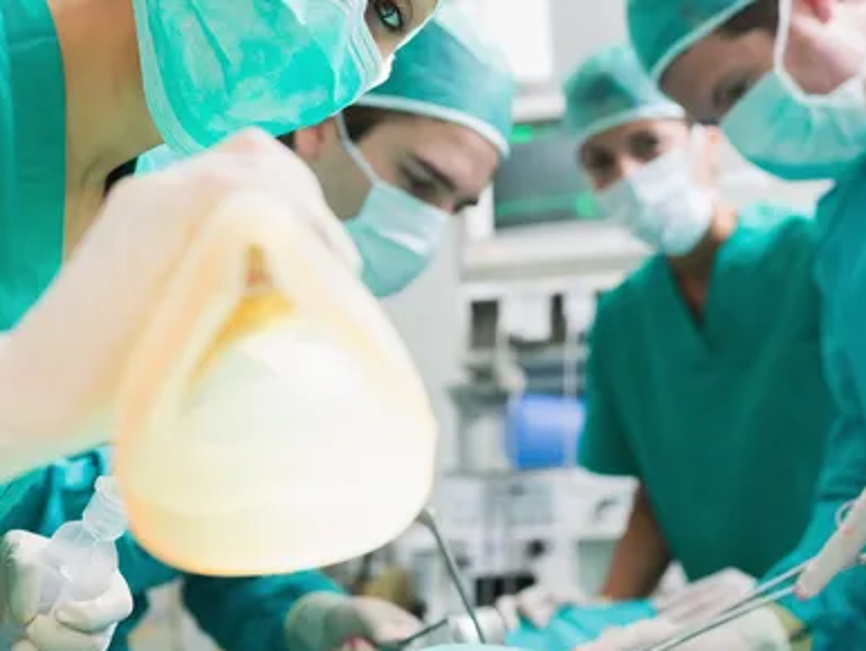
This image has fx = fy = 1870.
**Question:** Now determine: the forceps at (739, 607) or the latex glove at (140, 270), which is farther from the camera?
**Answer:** forceps

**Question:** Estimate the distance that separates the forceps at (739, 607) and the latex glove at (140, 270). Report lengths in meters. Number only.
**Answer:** 0.620

